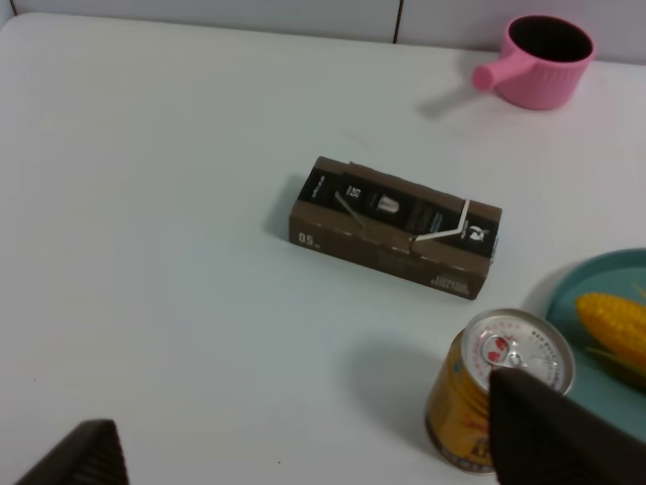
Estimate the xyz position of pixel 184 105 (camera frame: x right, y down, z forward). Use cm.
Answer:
(-12.9, -12.6, 58.2)

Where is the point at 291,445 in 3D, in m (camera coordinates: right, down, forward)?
(-0.018, 0.123, 0.369)

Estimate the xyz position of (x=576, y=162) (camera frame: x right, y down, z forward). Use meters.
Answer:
(0.230, -0.069, 0.556)

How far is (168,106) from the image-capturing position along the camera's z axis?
58.0 cm

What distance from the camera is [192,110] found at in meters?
0.578

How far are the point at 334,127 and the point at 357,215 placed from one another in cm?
14.9

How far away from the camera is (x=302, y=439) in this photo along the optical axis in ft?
1.220

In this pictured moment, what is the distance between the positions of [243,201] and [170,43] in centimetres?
24.8

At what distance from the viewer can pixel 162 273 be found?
449mm

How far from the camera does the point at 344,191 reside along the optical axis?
1.524ft

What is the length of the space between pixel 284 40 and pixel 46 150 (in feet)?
0.900

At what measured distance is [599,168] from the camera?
0.552 meters

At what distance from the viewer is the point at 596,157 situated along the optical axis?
0.563m

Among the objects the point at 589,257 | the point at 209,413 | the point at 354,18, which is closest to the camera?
the point at 209,413

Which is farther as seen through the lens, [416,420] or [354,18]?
[354,18]

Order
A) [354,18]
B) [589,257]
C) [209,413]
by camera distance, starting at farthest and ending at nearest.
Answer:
[354,18], [589,257], [209,413]

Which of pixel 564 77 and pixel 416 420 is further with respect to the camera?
pixel 564 77

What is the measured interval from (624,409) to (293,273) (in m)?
0.237

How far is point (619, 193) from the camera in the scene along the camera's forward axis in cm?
53.2

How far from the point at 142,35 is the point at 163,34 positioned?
0.069 ft

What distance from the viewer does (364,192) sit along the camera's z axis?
0.464m

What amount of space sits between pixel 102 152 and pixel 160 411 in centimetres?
25.4
